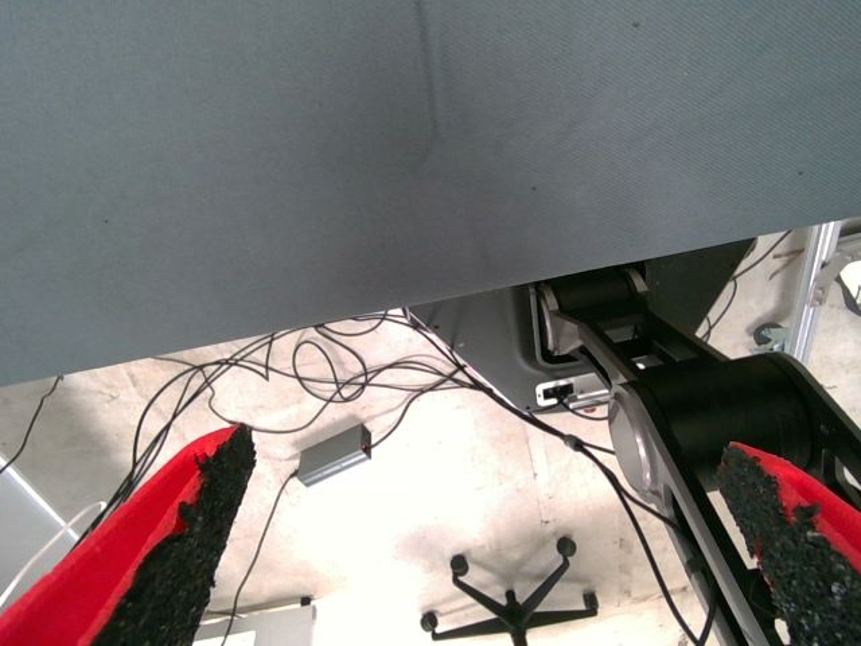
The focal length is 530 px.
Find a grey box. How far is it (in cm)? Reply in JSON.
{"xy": [342, 451], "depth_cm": 142.2}
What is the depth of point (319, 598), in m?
1.887
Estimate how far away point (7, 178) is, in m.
0.181
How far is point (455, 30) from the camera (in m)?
0.169
